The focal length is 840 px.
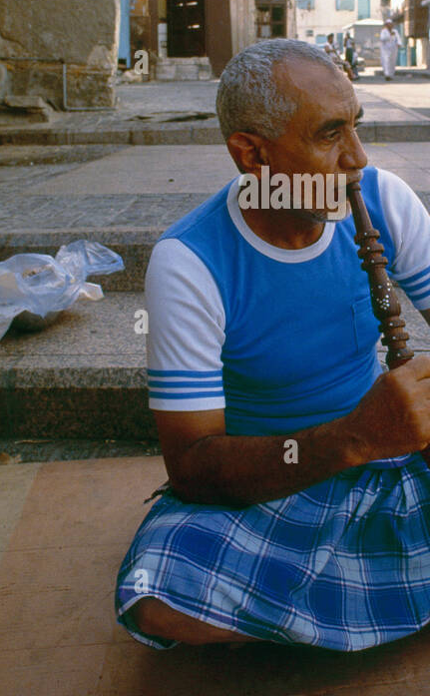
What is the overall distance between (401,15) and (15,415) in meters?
44.1

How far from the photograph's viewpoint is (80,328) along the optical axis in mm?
3474

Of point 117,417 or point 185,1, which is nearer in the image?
point 117,417

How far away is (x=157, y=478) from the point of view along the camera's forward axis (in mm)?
2846

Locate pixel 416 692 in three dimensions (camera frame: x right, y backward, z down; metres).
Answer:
(0.44, -1.90, 0.74)

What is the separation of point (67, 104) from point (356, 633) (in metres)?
7.68

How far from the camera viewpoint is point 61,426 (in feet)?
10.4

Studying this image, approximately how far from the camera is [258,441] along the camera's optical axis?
68.1 inches

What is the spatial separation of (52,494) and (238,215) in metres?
1.32

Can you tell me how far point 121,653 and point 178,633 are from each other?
1.13 ft

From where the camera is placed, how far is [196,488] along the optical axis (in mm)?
1831

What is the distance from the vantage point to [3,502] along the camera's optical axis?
2755 millimetres

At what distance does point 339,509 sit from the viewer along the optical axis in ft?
6.43

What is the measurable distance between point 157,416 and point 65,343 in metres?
1.61

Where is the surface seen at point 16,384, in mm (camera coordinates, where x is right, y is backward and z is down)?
(-696, -3095, 121)

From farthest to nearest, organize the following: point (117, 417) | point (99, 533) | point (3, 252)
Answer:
point (3, 252) → point (117, 417) → point (99, 533)

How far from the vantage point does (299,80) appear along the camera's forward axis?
1637mm

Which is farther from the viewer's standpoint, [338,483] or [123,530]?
[123,530]

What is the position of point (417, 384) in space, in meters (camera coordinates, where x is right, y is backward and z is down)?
(0.38, -1.57, 0.07)

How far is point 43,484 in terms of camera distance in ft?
9.34

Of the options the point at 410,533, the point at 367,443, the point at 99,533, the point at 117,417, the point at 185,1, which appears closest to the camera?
the point at 367,443

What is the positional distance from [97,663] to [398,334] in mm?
1065

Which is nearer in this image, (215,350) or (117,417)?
(215,350)
